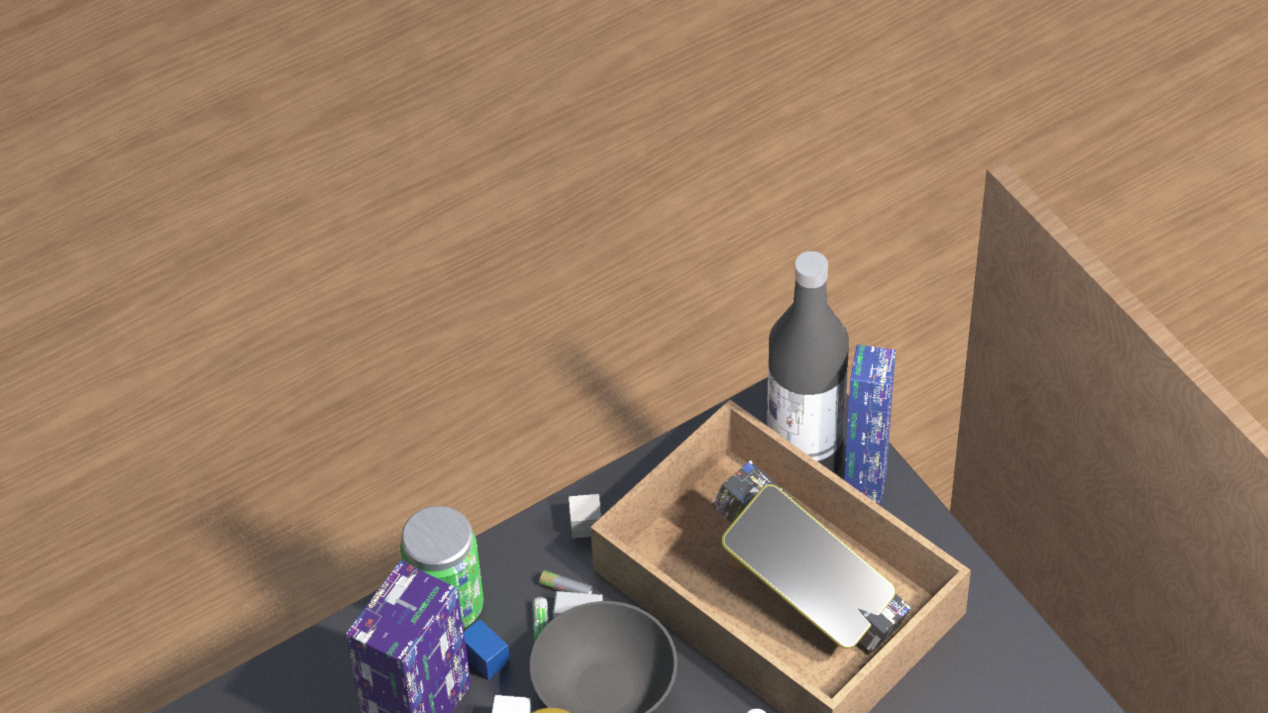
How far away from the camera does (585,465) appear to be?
404.2 cm

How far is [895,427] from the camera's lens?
4068mm

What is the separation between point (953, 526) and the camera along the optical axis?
284.8 cm

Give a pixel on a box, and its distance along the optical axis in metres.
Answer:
[869,420], 2.759 metres

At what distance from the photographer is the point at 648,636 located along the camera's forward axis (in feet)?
9.016

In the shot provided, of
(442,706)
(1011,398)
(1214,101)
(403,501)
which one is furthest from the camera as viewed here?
(1214,101)

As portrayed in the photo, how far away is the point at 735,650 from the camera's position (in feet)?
8.892

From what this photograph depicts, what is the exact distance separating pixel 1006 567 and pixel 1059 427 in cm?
33.9

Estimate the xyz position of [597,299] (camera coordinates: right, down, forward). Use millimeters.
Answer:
(-52, -82, 4220)

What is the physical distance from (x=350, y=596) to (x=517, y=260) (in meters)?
0.615

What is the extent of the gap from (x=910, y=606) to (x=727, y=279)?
58.79 inches

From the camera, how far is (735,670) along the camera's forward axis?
274.0cm

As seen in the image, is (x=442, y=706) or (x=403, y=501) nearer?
(x=442, y=706)

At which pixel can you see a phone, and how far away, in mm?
(807, 565), 2721 mm

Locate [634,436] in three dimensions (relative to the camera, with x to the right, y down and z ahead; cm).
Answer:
(0.1, 11.1, 407.1)

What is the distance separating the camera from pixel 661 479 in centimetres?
281.5

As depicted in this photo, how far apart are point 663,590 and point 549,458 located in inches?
52.00

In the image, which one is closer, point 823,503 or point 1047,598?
point 823,503

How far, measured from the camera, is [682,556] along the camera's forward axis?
2831 mm
